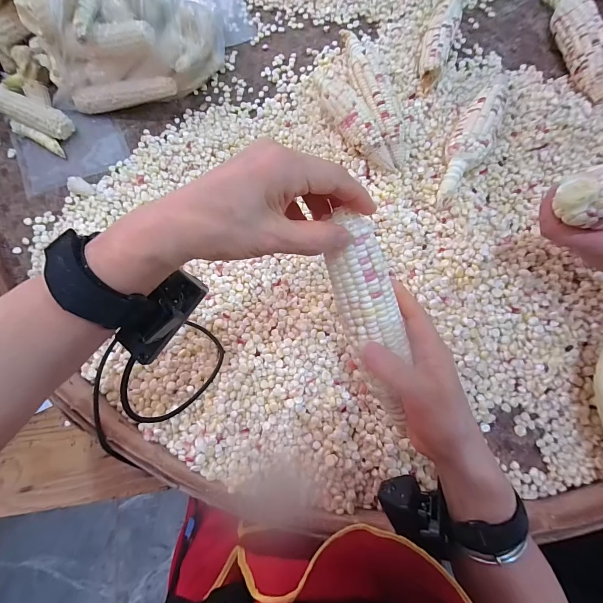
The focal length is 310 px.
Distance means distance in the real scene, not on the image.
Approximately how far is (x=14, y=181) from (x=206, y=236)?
50.6 centimetres

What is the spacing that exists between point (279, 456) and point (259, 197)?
11.27 inches

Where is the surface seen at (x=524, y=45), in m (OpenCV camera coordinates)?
(0.365, -0.422, 0.518)

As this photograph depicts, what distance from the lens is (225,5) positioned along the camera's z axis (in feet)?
1.85

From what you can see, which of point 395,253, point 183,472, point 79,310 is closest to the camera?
point 79,310

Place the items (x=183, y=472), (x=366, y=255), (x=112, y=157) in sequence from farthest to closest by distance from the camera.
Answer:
(x=112, y=157)
(x=183, y=472)
(x=366, y=255)

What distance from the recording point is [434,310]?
373mm

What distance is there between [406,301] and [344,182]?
104 mm

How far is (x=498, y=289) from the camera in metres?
0.38

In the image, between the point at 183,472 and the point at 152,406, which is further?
the point at 152,406

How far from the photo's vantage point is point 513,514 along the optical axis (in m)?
0.24

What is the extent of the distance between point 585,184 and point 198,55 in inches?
21.03

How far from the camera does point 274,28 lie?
0.54m

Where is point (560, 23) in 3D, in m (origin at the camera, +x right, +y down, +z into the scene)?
(0.400, -0.430, 0.489)

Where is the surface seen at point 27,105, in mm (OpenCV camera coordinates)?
(-397, -284, 434)

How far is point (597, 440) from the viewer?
14.28 inches

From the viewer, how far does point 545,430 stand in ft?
1.20

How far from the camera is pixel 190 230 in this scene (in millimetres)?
163

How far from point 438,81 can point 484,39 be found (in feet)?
0.53

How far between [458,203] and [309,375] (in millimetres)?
288

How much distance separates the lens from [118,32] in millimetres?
405

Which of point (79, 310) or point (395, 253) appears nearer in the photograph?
point (79, 310)

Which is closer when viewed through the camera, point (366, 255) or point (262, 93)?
point (366, 255)
